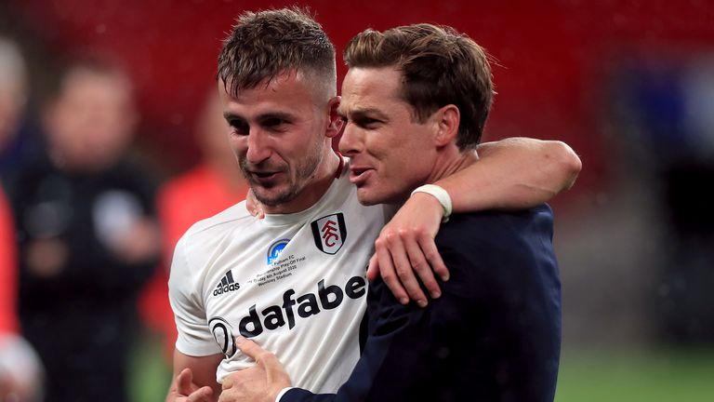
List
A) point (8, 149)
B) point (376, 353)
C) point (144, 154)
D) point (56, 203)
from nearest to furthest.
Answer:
point (376, 353) < point (56, 203) < point (8, 149) < point (144, 154)

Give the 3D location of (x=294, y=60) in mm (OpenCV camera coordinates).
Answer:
(-164, -365, 5527)

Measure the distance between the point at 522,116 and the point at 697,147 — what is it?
1458 millimetres

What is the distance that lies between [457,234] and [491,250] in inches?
3.7

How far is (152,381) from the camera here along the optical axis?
1522 centimetres

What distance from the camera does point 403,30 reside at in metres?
5.24

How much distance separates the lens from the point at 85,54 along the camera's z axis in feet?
55.4

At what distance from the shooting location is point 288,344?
5.47 m

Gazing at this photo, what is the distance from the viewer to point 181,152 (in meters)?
17.0

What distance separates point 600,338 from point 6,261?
889 cm

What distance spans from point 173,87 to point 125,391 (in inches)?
252

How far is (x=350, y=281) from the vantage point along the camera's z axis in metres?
5.53

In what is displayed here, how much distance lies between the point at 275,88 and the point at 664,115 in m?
12.3

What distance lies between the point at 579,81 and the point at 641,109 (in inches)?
21.8

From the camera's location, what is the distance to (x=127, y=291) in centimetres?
1123

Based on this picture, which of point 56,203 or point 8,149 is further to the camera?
point 8,149

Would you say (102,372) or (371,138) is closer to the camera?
(371,138)

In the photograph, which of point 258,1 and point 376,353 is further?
point 258,1

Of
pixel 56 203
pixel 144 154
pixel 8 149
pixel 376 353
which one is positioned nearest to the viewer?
pixel 376 353

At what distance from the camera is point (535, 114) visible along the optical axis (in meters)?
17.5

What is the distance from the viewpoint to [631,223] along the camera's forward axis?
17.4m

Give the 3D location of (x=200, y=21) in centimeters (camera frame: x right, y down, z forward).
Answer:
(-126, -144, 1708)

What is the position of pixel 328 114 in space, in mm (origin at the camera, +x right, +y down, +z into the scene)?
(-76, -232, 5707)
